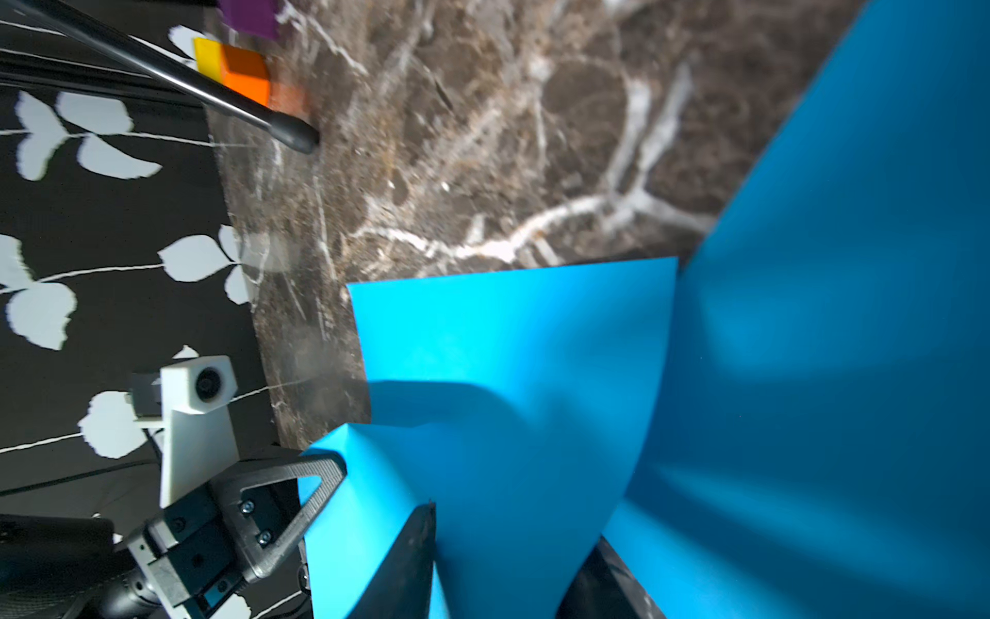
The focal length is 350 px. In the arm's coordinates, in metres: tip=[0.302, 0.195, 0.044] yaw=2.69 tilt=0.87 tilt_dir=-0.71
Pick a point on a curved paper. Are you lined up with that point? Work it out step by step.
Curved paper: pixel (535, 374)
Going straight down, the gripper lands at: (570, 458)
Gap right in the picture ≈ -0.015 m
Gap up in the picture ≈ 0.024 m
Picture right, in the arm's axes = (cos(yaw), sin(yaw)) = (cos(2.69), sin(2.69)) = (-0.900, 0.436)
Picture up, in the arm's axes = (-sin(yaw), cos(yaw)) = (-0.436, -0.900)
Move = gap right × picture right + gap up × picture up = -0.015 × (-0.900, 0.436) + 0.024 × (-0.436, -0.900) = (0.003, -0.028) m
Goal = tip + move = (0.302, 0.195) + (0.003, -0.028) = (0.305, 0.167) m
Length of the move = √(0.003² + (-0.028)²) = 0.028 m
Lined up (within 0.02 m)? 0.028 ≥ 0.02, so no
